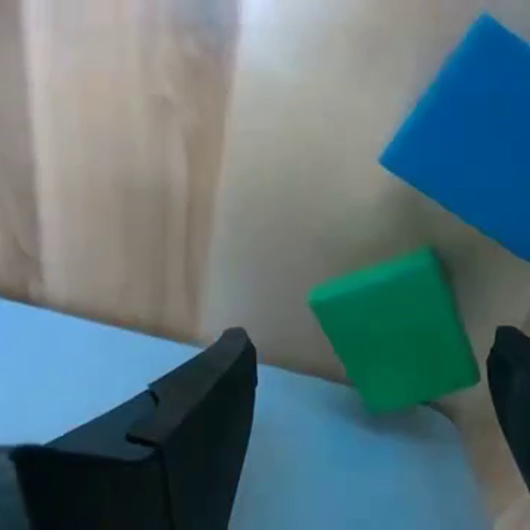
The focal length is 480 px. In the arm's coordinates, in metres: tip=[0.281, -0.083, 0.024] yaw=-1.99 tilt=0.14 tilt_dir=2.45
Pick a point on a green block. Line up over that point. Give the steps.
Green block: pixel (383, 308)
Spot straight below the gripper: (370, 338)
Offset right in the picture ~ 0.003 m
Offset up in the picture ~ 0.009 m
Picture right, in the arm's axes = (cos(yaw), sin(yaw)) = (cos(-1.99), sin(-1.99)) = (-0.407, -0.913)
Picture up, in the arm's axes = (-sin(yaw), cos(yaw)) = (0.913, -0.407)
Move = offset right * picture right + offset up * picture up = 0.003 * (-0.407, -0.913) + 0.009 * (0.913, -0.407) = (0.007, -0.006) m
Target = tip + move = (0.281, -0.083) + (0.007, -0.006) = (0.288, -0.089) m
Distance to move = sqrt(0.007**2 + (-0.006)**2) = 0.009 m
Lined up before moving (within 0.02 m)? 0.009 < 0.02, so yes
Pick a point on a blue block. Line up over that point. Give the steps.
Blue block: pixel (510, 146)
Spot straight below the gripper: (370, 338)
Offset right in the picture ~ 0.024 m
Offset up in the picture ~ 0.047 m
Picture right, in the arm's axes = (cos(yaw), sin(yaw)) = (cos(-1.99), sin(-1.99)) = (-0.407, -0.913)
Picture up, in the arm's axes = (-sin(yaw), cos(yaw)) = (0.913, -0.407)
Move = offset right * picture right + offset up * picture up = 0.024 * (-0.407, -0.913) + 0.047 * (0.913, -0.407) = (0.033, -0.041) m
Target = tip + move = (0.281, -0.083) + (0.033, -0.041) = (0.314, -0.124) m
Distance to move = sqrt(0.033**2 + (-0.041)**2) = 0.053 m
Lined up before moving (within 0.02 m)? 0.053 >= 0.02, so no
